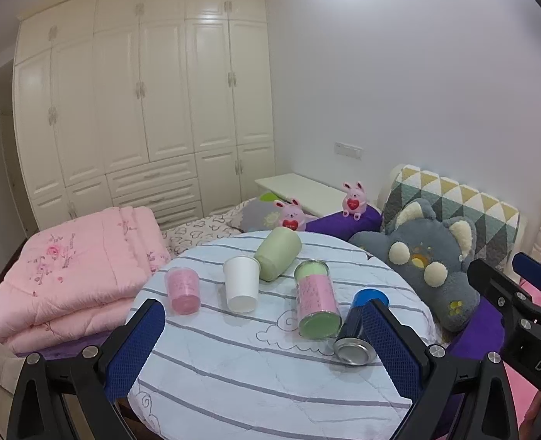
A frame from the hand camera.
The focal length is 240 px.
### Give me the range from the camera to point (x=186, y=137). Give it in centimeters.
184.8 cm.

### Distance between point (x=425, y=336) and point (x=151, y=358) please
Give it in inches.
17.8 in or so.

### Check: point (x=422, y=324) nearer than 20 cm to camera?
No

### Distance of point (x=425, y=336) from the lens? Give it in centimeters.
That's 30.6 cm.

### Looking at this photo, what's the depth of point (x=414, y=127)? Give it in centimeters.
The depth is 102.4 cm.

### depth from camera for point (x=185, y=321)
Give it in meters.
0.369 m, roughly.

